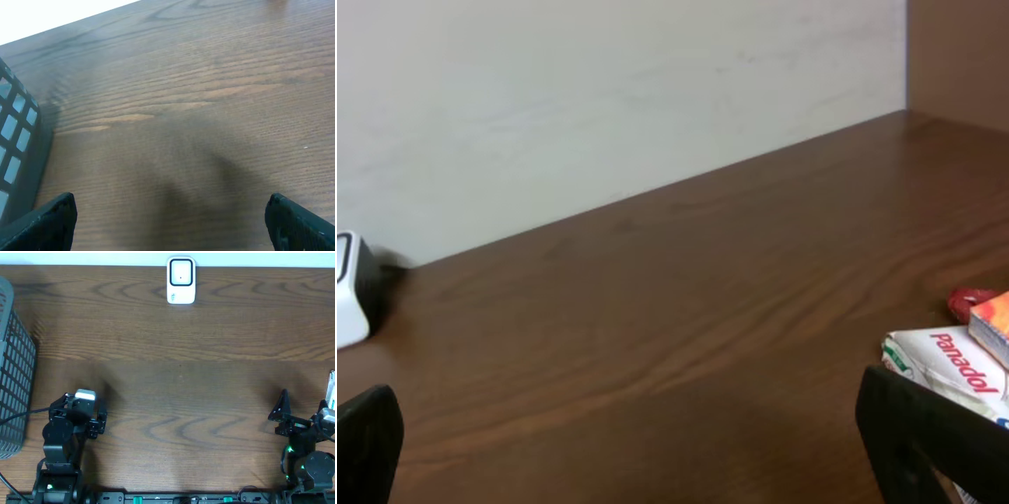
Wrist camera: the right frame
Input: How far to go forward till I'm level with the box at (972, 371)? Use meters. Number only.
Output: 0.120
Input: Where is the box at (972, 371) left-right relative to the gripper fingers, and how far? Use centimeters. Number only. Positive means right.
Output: 18.7
